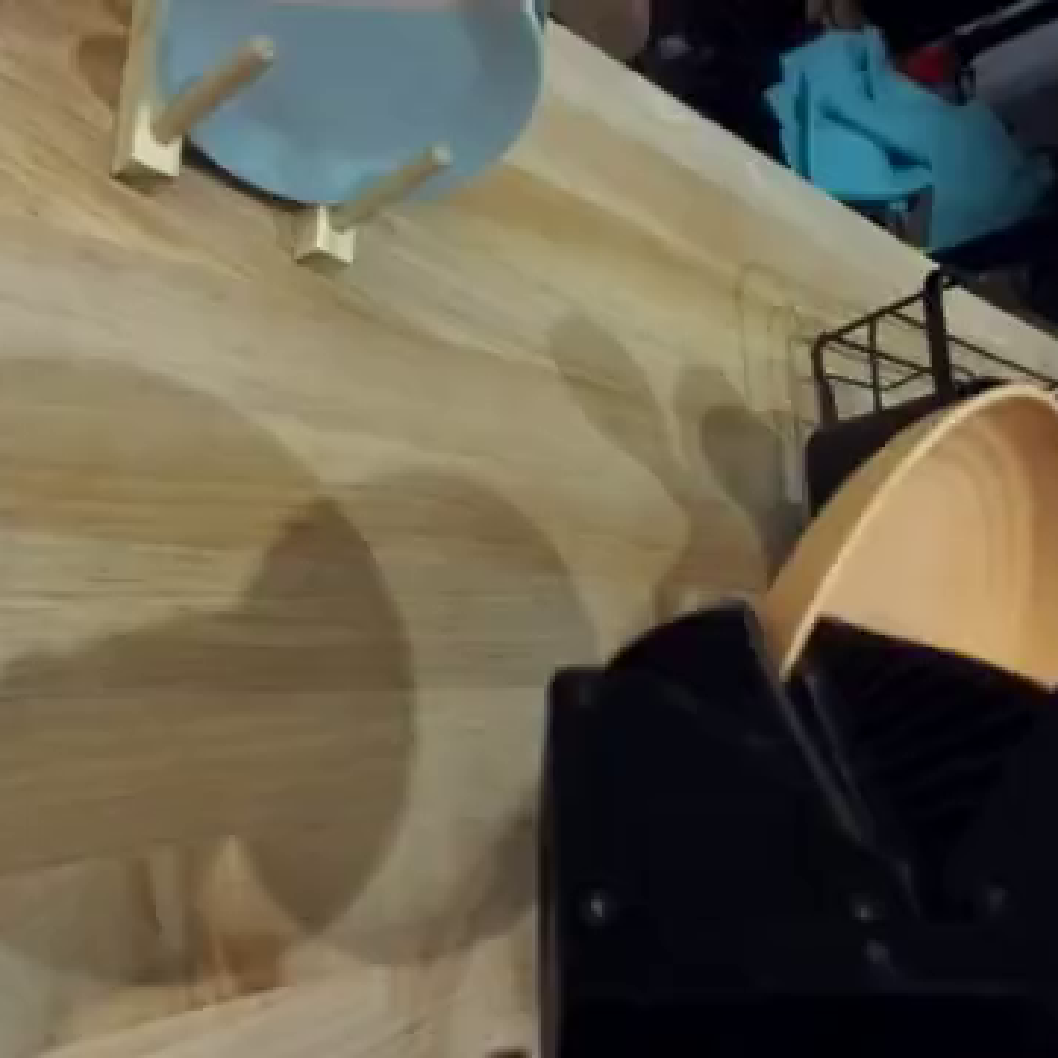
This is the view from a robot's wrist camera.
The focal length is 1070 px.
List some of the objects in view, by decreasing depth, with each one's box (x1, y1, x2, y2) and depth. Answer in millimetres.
- blue cloth: [767, 29, 1052, 250], 2164 mm
- blue plate: [159, 0, 544, 203], 323 mm

